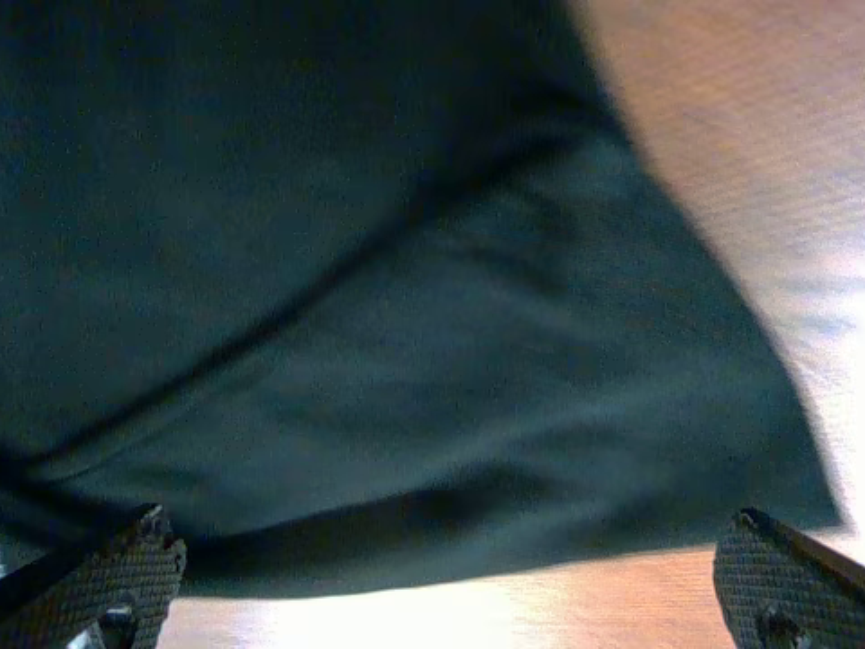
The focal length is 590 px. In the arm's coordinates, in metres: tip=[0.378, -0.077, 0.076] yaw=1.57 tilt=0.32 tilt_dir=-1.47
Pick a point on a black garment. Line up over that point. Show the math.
Black garment: pixel (305, 296)
Spot straight below the gripper: (543, 319)
Offset right in the picture ≈ -0.077 m
Offset up in the picture ≈ -0.003 m
Picture right, in the arm's axes = (cos(yaw), sin(yaw)) = (cos(1.57), sin(1.57)) = (0.001, 1.000)
Picture up, in the arm's axes = (-sin(yaw), cos(yaw)) = (-1.000, 0.001)
Move = offset right × picture right + offset up × picture up = -0.077 × (0.001, 1.000) + (-0.003) × (-1.000, 0.001) = (0.003, -0.077) m
Target = tip + move = (0.378, -0.077) + (0.003, -0.077) = (0.381, -0.154) m
Distance to move = √(0.003² + (-0.077)²) = 0.077 m
Already lined up (within 0.02 m)? 0.077 ≥ 0.02, so no
